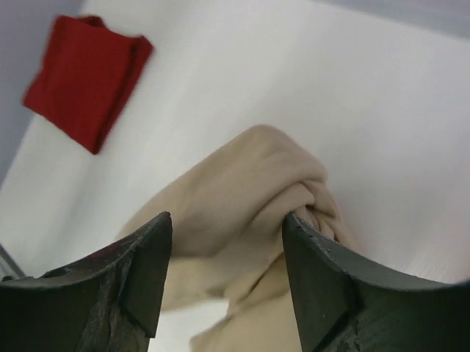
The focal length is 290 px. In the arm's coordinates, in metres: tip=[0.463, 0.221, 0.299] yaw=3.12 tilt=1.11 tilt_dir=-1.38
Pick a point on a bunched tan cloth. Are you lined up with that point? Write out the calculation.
Bunched tan cloth: pixel (242, 199)
Where the gripper would land if it went straight down: (231, 217)
Offset right in the image ≈ 0.006 m
Offset up in the image ≈ 0.010 m
Image right, in the arm's axes = (cos(yaw), sin(yaw)) = (cos(3.12), sin(3.12)) = (-1.000, 0.022)
Image up, in the arm's axes = (-sin(yaw), cos(yaw)) = (-0.022, -1.000)
Move = offset right × image right + offset up × image up = 0.006 × (-1.000, 0.022) + 0.010 × (-0.022, -1.000) = (-0.006, -0.010) m
New position = tip + move = (0.463, 0.221) + (-0.006, -0.010) = (0.457, 0.211) m
Length of the move = √((-0.006)² + (-0.010)²) = 0.012 m
Lined up (within 0.02 m)? 0.012 < 0.02, so yes
